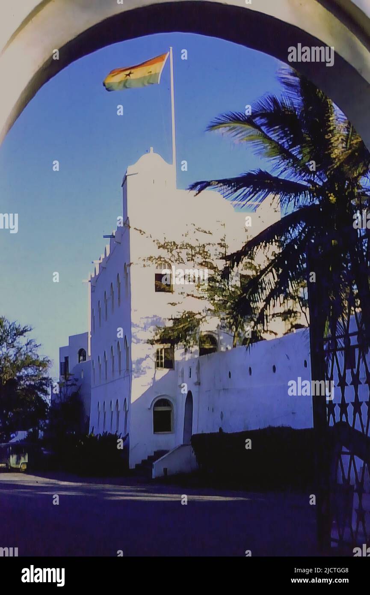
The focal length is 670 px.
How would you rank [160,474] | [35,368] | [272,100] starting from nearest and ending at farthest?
[272,100], [160,474], [35,368]

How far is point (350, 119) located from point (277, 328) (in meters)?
16.7

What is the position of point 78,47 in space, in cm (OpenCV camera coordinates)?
(-62, -147, 394)

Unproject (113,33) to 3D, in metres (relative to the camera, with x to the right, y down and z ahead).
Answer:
(-0.43, -1.58, 4.03)

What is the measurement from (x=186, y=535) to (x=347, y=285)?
4177 millimetres

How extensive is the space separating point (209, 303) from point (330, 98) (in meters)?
15.8

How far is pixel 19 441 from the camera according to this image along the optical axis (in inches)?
1054

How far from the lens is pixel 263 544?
745cm

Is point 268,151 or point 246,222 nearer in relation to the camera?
point 268,151

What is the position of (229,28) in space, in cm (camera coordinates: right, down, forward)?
(28, -167, 418)

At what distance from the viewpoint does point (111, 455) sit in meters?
21.6

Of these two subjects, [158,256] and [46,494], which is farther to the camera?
[158,256]

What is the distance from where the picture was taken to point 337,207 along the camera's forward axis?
35.0 feet

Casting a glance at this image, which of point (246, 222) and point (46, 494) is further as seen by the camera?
point (246, 222)

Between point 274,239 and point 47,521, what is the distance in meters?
5.52

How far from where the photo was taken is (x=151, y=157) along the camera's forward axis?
23.8 meters

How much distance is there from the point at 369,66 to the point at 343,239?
66.6 inches

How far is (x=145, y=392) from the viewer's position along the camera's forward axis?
22.0 m

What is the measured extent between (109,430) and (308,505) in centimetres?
1536

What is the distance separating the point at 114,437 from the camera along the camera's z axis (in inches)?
869

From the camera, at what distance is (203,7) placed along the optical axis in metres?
3.98

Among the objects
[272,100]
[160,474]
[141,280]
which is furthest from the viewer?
[141,280]

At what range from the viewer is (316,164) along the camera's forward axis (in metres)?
11.2
